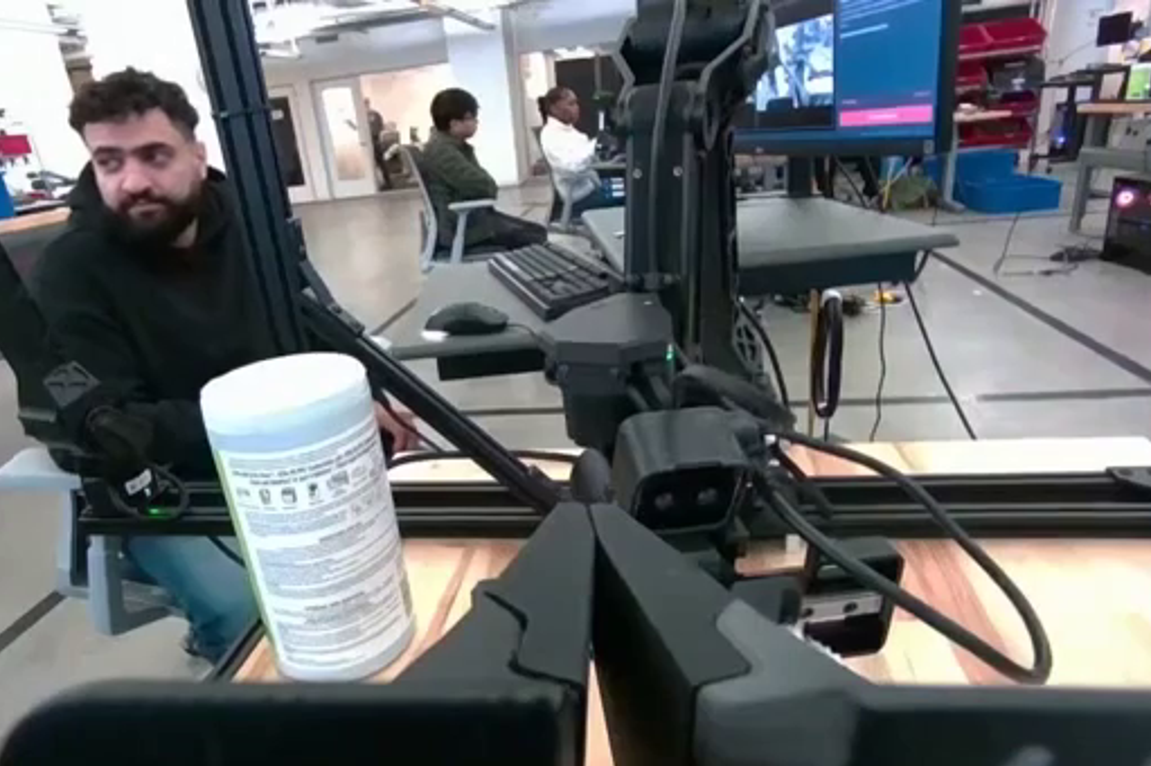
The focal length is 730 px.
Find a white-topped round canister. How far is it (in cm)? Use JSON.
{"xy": [314, 519], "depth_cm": 45.9}
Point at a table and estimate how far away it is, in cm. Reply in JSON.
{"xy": [1093, 643], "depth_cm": 46.8}
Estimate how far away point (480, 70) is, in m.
4.55
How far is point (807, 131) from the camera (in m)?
0.97
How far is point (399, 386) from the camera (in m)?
0.63
